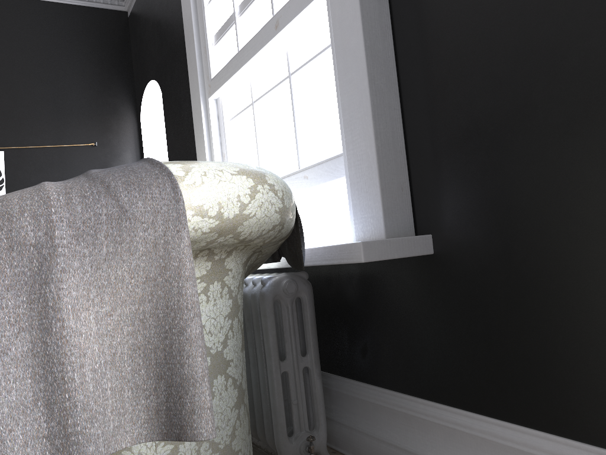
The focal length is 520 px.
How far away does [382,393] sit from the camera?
209cm

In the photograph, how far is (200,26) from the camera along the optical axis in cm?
324

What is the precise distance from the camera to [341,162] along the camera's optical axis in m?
2.12

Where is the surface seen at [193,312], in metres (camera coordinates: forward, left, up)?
(1.00, 0.21, -0.14)

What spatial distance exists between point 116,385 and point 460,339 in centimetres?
115

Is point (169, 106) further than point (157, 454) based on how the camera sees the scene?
Yes

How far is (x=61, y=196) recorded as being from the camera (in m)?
0.93

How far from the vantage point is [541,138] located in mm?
1399

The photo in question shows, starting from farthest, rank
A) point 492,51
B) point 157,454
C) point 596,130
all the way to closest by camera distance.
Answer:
point 492,51, point 596,130, point 157,454

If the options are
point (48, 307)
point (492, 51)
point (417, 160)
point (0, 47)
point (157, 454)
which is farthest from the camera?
point (0, 47)

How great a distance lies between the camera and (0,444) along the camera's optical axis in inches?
31.2

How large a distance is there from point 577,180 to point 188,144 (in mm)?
3120

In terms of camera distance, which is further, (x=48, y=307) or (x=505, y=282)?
(x=505, y=282)

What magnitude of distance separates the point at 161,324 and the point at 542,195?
1.04 metres

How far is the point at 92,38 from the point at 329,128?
392 cm

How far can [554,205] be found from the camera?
1.38 metres

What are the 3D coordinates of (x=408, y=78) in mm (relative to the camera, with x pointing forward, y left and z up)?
(1826, -368, 554)

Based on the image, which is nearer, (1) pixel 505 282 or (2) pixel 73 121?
(1) pixel 505 282

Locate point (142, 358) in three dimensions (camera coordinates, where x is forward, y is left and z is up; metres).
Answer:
(0.97, 0.30, -0.22)

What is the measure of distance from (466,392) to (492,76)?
99 centimetres

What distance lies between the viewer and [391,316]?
79.2 inches

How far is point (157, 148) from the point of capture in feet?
17.3

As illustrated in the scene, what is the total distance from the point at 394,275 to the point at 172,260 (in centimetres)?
115
